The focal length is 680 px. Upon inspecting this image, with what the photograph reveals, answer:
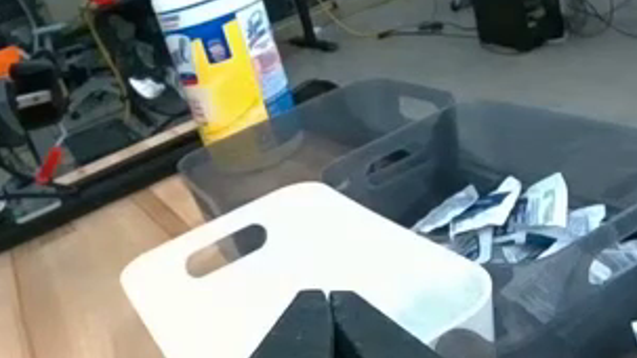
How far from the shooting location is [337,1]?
16.289 feet

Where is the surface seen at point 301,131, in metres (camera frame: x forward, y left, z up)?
(0.606, 0.016, 0.041)

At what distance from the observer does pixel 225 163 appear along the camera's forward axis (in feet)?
1.898

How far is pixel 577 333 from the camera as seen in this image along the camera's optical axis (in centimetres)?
31.9

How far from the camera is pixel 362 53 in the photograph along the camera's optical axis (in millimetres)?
4419

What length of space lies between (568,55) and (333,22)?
1.982 meters

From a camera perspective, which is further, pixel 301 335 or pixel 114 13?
pixel 114 13

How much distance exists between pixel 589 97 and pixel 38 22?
3.108 m

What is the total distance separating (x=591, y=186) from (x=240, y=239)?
0.215m

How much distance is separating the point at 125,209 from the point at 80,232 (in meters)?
0.052

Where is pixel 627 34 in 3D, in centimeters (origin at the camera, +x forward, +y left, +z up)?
(340.1, -147.4, 68.6)

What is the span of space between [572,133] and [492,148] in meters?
0.071

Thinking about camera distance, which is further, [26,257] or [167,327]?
[26,257]

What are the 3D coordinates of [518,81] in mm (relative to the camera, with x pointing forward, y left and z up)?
(3255, -917, 449)

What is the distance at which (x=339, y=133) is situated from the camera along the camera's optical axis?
2.040 ft

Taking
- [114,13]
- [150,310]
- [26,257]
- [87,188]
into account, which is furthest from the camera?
[114,13]

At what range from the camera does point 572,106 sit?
2.836 m

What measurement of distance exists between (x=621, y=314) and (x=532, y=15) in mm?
3451

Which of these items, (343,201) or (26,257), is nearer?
(343,201)

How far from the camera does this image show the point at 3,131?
22.44 inches

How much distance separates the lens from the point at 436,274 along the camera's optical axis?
332 mm

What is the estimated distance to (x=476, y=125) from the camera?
19.52 inches

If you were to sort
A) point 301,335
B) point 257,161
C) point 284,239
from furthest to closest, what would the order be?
point 257,161 > point 284,239 > point 301,335
